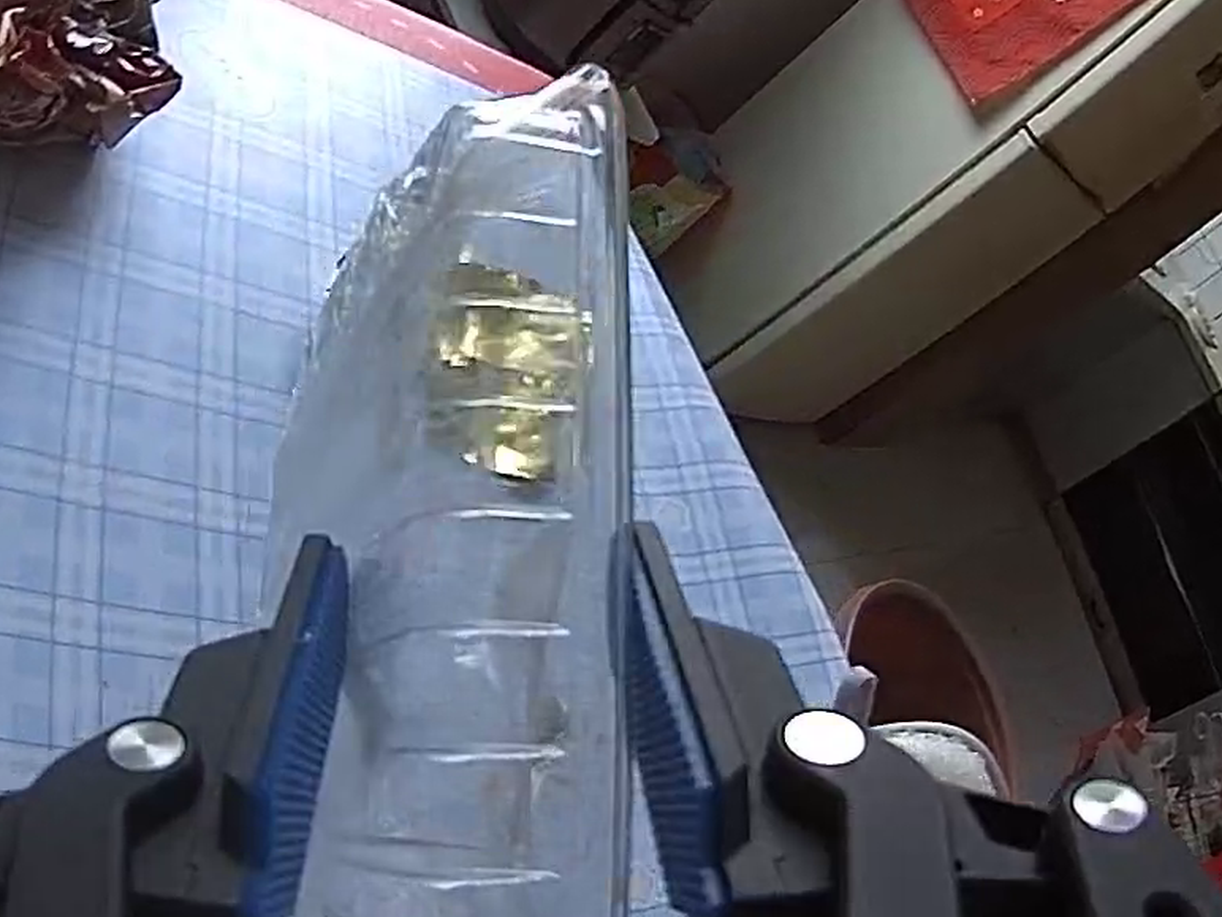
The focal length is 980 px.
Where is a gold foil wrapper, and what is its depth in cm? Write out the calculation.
Location: (508, 339)
Edges: (481, 470), (522, 276)
Size in pixels = √((522 − 481)² + (470 − 276)²) = 198 px
Real size ≈ 2.6 cm
Depth = focal length × real size ÷ size in pixels = 980 × 2.6 ÷ 198 = 12.9 cm
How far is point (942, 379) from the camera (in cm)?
206.5
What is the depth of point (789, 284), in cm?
173.9
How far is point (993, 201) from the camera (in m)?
1.506
